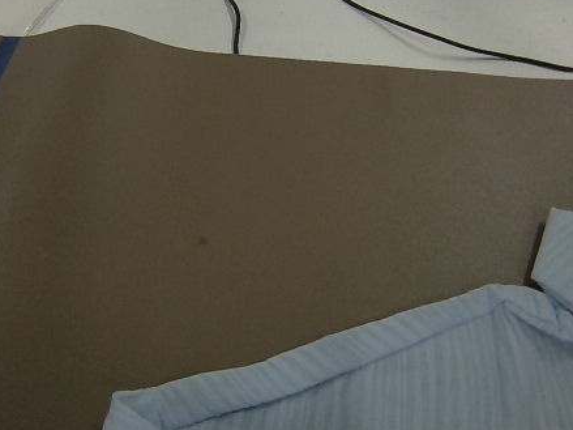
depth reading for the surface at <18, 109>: 29 cm
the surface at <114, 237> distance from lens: 25 cm
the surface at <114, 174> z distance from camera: 27 cm
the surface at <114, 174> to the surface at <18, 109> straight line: 6 cm
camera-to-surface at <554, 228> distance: 26 cm
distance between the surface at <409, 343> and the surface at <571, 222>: 9 cm
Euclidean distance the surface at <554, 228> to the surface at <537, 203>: 2 cm
